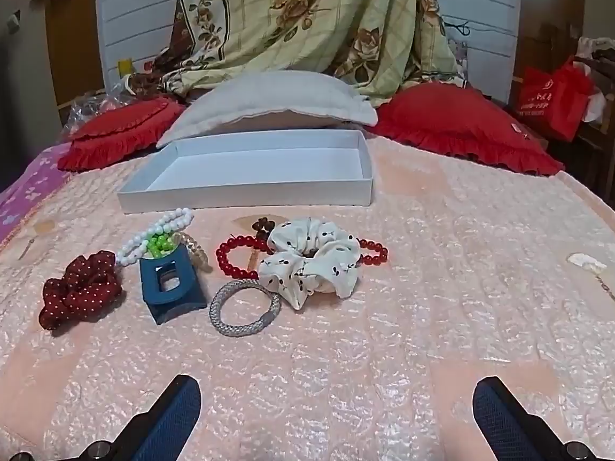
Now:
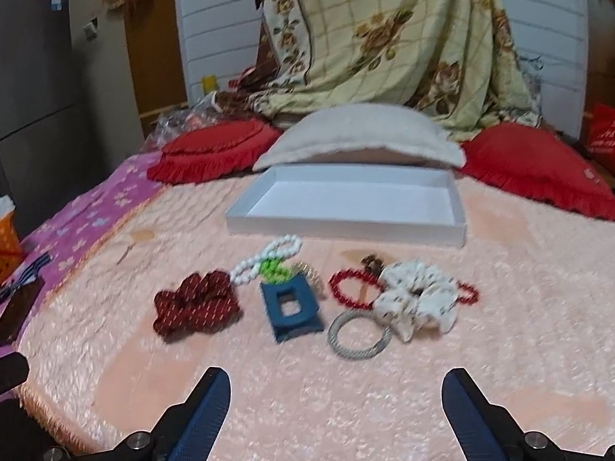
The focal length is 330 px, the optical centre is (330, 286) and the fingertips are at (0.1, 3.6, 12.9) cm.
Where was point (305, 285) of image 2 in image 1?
[185, 256]
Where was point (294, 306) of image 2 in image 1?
[175, 281]
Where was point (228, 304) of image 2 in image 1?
[109, 286]
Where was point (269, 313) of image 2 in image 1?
[144, 290]
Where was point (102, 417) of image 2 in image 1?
out of view
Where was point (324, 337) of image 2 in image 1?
[206, 313]
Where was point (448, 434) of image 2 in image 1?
[351, 419]
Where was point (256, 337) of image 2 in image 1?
[137, 320]
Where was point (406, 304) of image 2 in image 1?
[292, 266]
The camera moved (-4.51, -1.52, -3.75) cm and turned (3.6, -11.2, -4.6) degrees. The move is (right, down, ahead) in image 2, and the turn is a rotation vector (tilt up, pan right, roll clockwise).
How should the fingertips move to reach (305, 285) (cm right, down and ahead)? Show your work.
Match in image 1: (185, 256)
Lens distortion: too large to triangulate
Depth: about 31.9 cm
Right of the camera = (x - centre x) * depth / focal length = (305 - 330) * 31.9 / 330 = -2.4 cm
Down from the camera = (y - centre y) * depth / focal length = (285 - 286) * 31.9 / 330 = -0.1 cm
Offset = (right, down, depth) - fingertips = (-2.4, -0.1, 31.9) - (0.1, 3.6, 12.9) = (-2.5, -3.7, 19.0) cm
Between the fingers? no
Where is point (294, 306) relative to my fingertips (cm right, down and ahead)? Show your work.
Match in image 1: (175, 281)
Lens distortion: too large to triangulate
Depth: about 33.7 cm
Right of the camera = (x - centre x) * depth / focal length = (294 - 330) * 33.7 / 330 = -3.7 cm
Down from the camera = (y - centre y) * depth / focal length = (306 - 286) * 33.7 / 330 = 2.0 cm
Offset = (right, down, depth) - fingertips = (-3.7, 2.0, 33.7) - (0.1, 3.6, 12.9) = (-3.8, -1.6, 20.8) cm
Between the fingers? no
